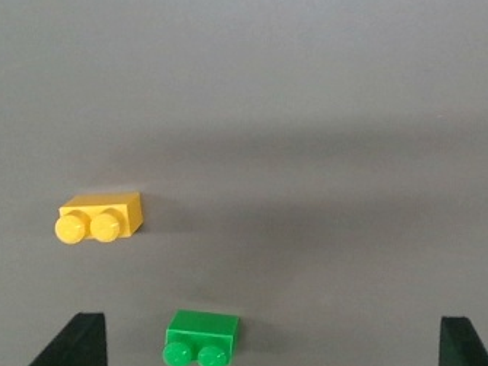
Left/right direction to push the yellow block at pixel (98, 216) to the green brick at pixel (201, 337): right.
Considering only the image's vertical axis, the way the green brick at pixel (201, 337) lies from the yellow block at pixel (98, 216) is down.
